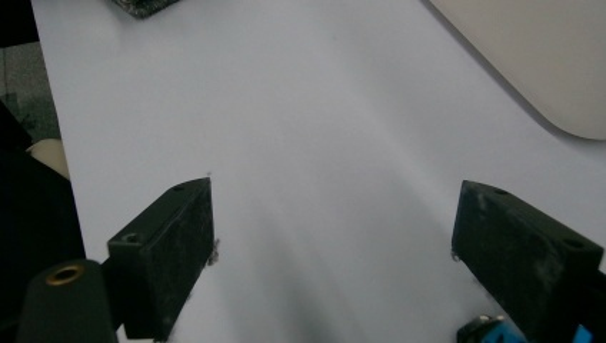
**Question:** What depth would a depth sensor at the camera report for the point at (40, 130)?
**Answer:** about 109.4 cm

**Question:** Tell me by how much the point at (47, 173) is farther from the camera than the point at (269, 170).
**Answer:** about 9.7 cm

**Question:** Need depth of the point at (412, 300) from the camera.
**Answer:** about 14.7 cm

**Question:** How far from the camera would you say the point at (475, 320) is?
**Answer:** about 14.1 cm

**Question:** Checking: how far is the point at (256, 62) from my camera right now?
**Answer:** about 24.1 cm

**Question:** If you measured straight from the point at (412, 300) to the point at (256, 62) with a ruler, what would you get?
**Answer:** about 19.5 cm

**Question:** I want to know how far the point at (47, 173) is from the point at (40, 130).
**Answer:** about 107.3 cm

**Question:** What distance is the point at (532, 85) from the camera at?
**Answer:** about 20.9 cm

